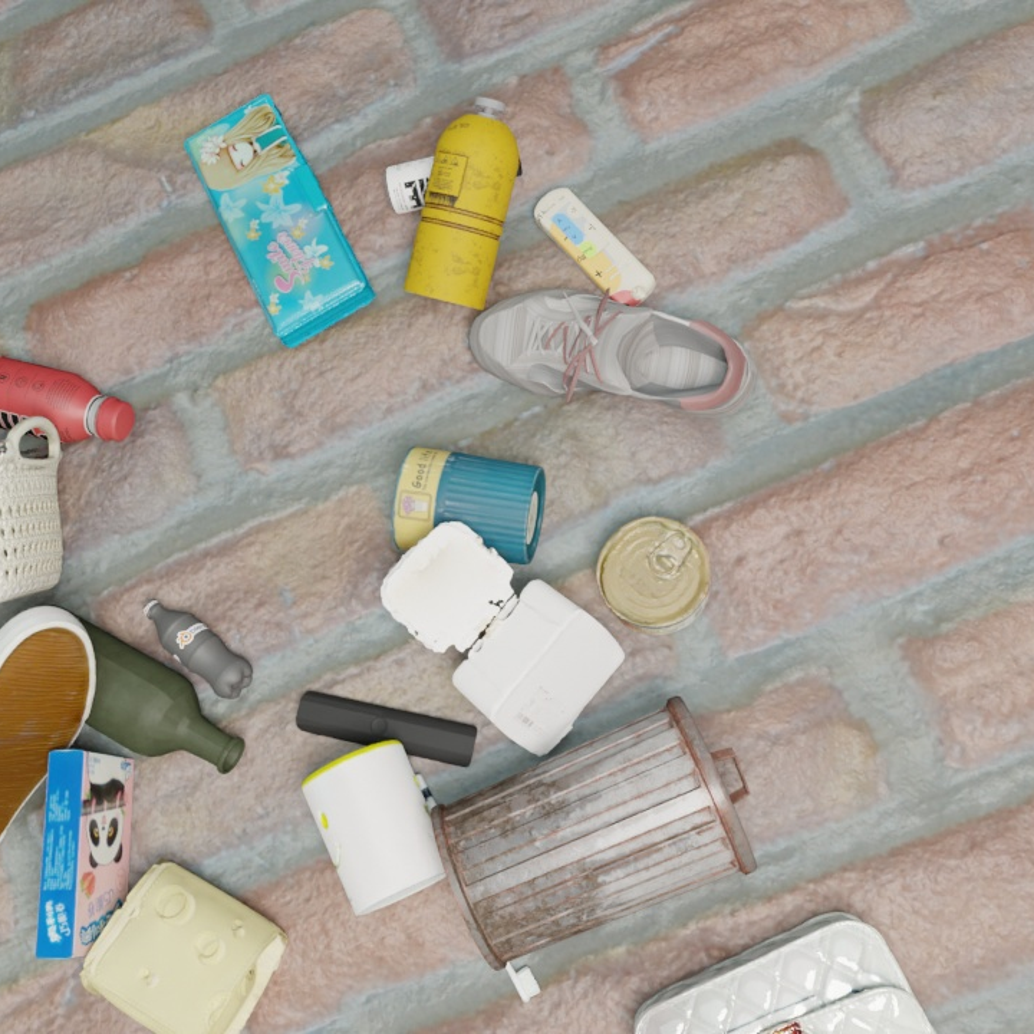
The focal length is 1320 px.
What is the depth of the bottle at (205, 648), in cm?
107.7
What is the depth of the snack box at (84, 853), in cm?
102.4
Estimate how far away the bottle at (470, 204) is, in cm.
108.0
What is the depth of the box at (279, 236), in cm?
116.3
